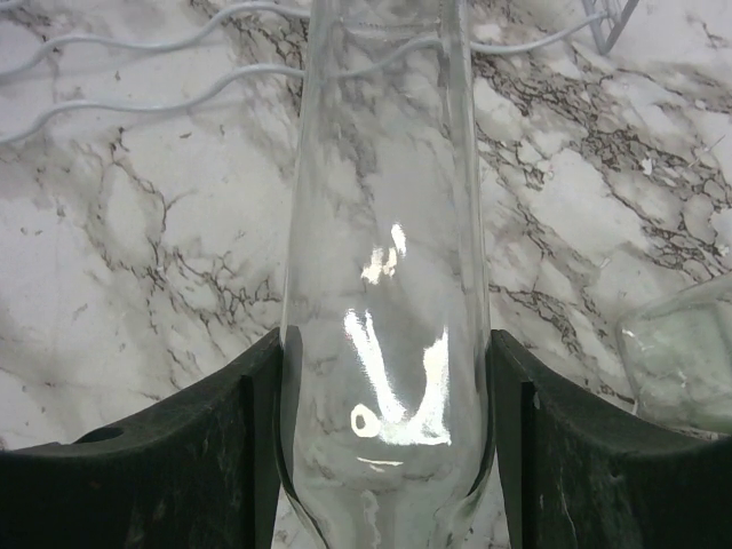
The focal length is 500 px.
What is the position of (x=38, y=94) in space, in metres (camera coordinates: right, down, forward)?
(-0.179, -0.099, 0.289)

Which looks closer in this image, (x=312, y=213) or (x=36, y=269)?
(x=312, y=213)

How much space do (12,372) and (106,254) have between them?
7.1cm

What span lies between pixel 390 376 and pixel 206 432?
1.91 inches

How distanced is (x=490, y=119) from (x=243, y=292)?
0.506 feet

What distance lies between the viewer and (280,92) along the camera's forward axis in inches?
10.73

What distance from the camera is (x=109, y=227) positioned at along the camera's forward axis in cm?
26.7

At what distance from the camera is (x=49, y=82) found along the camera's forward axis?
0.949 feet

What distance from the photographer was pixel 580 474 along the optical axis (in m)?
0.06

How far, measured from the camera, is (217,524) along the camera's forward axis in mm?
84

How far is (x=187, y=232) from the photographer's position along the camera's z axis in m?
0.26

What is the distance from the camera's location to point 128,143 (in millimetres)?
276

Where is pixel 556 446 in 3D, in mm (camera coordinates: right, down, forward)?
(28, 25, 70)

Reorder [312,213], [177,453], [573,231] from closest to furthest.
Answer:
1. [177,453]
2. [312,213]
3. [573,231]

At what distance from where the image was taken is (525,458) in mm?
89

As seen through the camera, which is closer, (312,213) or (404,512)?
(404,512)

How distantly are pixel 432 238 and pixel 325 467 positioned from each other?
0.204 ft

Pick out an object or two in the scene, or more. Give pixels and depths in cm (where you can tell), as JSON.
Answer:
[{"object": "wine rack", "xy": [85, 105], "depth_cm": 26.1}, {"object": "clear glass wine bottle", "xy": [388, 286]}]
